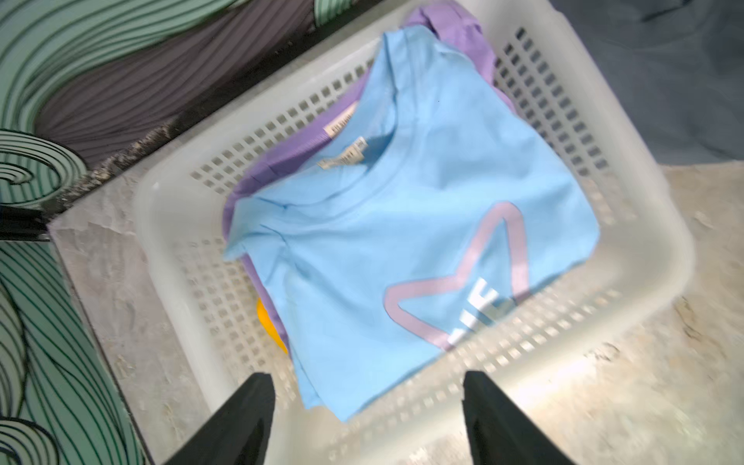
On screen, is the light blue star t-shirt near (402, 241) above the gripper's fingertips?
yes

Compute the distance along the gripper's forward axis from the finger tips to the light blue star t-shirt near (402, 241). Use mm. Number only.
128

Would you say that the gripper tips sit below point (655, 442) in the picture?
no

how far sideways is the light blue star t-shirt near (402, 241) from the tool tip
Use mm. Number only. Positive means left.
-28

